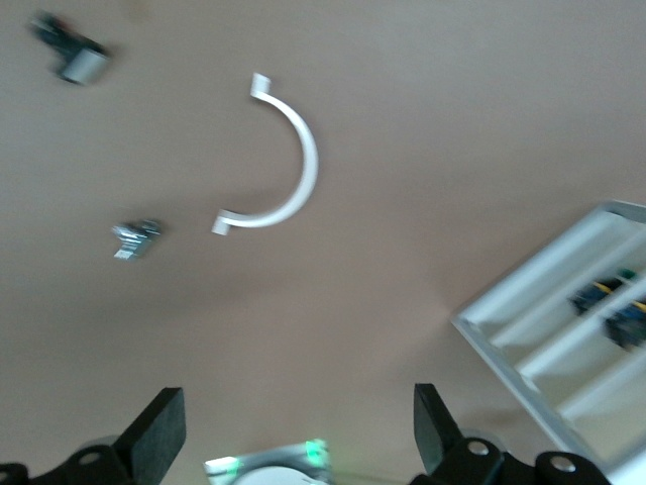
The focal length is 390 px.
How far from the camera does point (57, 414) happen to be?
564mm

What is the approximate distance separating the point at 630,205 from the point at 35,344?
82.4cm

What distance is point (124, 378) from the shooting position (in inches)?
21.95

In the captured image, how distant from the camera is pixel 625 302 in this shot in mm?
421

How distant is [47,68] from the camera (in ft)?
1.39

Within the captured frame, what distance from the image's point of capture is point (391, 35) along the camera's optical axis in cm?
45.1

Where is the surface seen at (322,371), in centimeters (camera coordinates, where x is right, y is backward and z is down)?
(-0.6, -59.4, 18.9)

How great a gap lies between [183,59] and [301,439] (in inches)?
22.47

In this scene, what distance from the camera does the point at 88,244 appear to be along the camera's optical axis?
0.49m

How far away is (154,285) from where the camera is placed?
0.52 m

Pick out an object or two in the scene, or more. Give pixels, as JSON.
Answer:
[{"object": "white half ring", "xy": [310, 166]}, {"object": "drawer fronts", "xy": [565, 333]}]

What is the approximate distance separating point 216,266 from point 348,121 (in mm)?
252

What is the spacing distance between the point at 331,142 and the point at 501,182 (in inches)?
9.33

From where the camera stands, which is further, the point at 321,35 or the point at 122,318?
the point at 122,318

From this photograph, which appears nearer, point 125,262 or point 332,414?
point 125,262

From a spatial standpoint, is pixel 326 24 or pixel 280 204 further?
pixel 280 204

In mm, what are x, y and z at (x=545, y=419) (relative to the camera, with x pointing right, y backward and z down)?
(217, -383, 171)

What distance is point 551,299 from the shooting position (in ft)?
1.62
